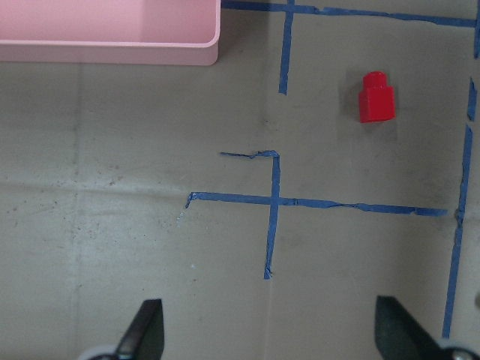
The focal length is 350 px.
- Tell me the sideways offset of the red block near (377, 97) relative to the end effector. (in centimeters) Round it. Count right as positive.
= 14
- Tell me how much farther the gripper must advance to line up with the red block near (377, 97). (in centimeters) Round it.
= 26
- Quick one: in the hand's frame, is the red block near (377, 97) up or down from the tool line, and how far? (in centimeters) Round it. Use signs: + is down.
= -13
